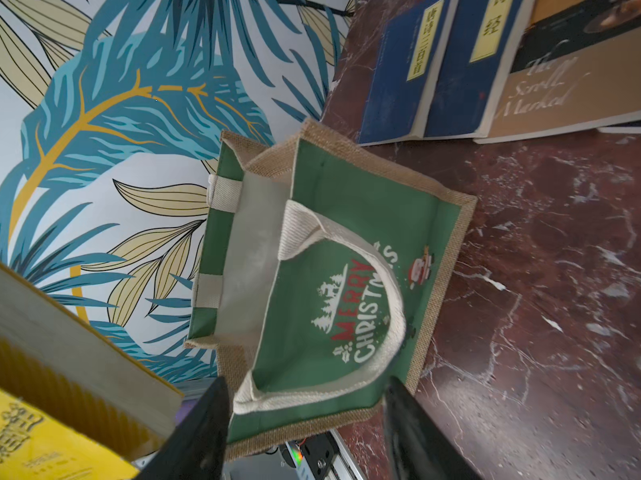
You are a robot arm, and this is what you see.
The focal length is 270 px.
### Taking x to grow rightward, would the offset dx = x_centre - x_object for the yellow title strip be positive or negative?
negative

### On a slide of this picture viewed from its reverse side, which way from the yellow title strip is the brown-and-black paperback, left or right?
left

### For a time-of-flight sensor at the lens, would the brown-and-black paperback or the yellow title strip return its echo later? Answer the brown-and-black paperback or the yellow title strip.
the yellow title strip

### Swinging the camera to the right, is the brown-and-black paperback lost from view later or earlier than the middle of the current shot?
later

